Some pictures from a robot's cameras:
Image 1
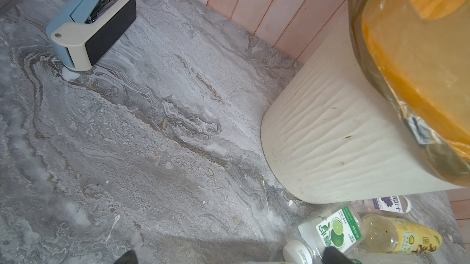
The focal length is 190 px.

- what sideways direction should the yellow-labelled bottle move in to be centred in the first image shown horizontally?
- left
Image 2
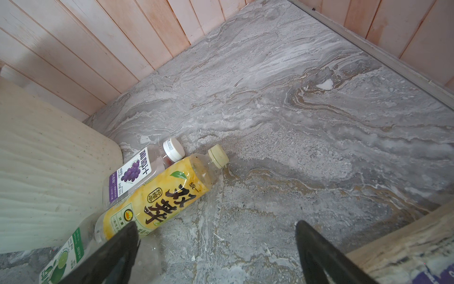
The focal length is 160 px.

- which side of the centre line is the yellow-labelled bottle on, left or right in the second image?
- left
